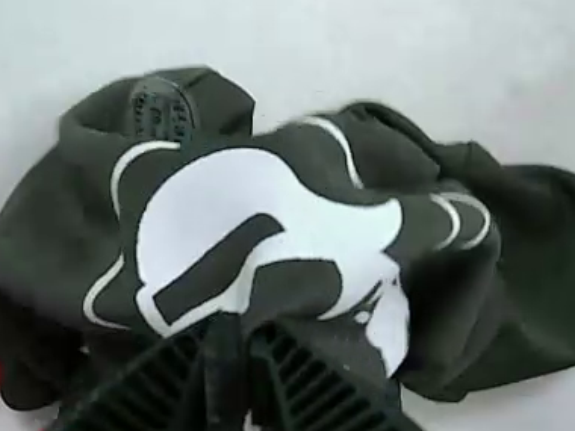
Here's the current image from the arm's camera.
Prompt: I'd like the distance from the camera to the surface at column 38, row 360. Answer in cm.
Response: Approx. 24.9 cm

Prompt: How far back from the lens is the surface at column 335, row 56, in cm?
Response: Approx. 26.3 cm

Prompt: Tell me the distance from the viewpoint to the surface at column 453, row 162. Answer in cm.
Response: Approx. 24.8 cm

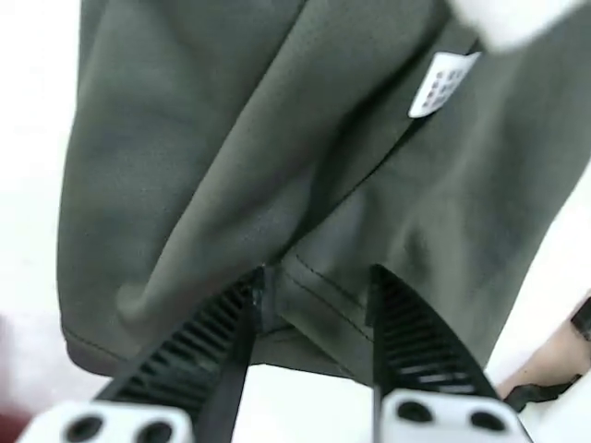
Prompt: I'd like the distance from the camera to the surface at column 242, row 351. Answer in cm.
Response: Approx. 10.7 cm

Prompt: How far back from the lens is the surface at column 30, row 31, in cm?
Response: Approx. 12.1 cm

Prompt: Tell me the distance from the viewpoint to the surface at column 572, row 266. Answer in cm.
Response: Approx. 16.5 cm

